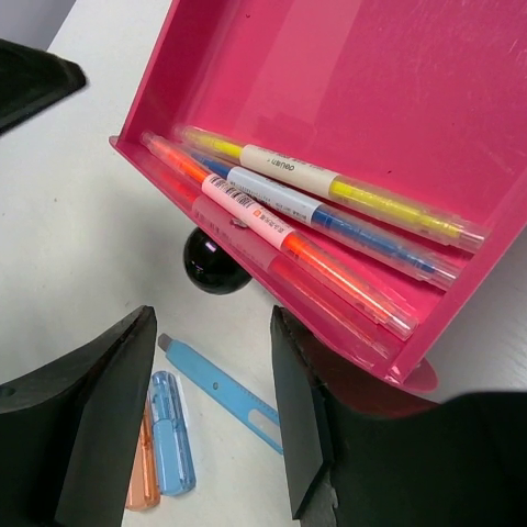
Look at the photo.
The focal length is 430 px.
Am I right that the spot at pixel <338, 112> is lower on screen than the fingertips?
no

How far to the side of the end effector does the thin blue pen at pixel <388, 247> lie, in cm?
right 5.5

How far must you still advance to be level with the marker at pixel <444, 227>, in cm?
0.6

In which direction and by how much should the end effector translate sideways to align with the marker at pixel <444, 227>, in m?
right 0.068

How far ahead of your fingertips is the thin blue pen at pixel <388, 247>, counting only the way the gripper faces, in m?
0.009

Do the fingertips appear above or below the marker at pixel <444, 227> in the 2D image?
below

